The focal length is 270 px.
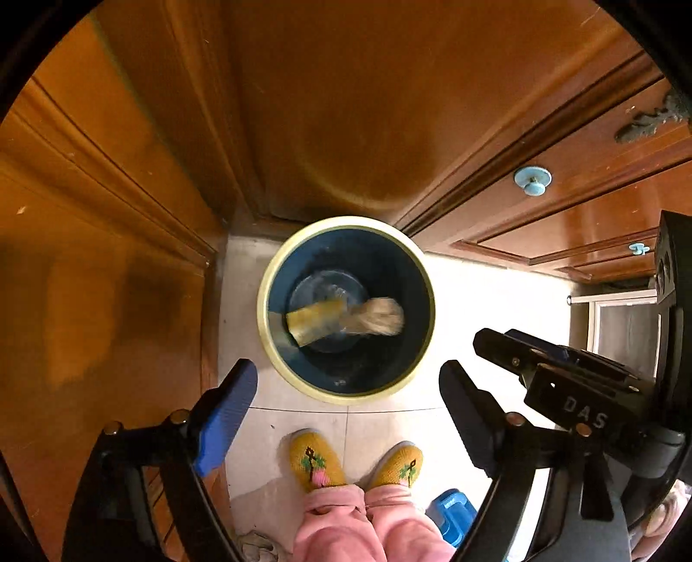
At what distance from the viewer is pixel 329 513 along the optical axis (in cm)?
35.1

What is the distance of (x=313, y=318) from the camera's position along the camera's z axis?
0.503 meters

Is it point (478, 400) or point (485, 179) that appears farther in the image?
point (485, 179)

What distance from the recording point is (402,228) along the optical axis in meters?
0.409

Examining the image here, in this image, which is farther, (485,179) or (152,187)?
(485,179)

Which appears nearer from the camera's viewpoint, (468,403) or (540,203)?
(468,403)

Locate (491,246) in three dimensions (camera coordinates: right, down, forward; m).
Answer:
(0.293, -0.092, 0.471)

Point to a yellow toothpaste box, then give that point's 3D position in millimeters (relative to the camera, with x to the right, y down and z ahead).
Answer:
[314, 321], at (-59, 55, 504)

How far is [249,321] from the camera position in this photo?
50.1 centimetres

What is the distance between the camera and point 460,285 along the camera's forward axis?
0.614 metres

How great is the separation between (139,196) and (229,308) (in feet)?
1.147

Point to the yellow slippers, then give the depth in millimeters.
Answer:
(315,460), 469 millimeters

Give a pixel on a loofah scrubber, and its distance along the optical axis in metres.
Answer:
(381, 318), 0.437 metres

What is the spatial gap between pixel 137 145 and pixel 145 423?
0.819ft

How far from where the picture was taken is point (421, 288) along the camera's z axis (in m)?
0.369

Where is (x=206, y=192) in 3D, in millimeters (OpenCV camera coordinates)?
(-187, -135, 306)

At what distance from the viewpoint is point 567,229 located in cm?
30.8

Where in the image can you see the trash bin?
(346, 308)

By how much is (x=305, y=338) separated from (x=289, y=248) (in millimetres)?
236

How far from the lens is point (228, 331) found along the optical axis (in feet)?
1.608

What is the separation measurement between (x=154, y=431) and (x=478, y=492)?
94.5 cm

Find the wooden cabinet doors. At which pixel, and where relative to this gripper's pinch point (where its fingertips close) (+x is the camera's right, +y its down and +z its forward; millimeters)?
(325, 108), offset (-15, -172, 33)
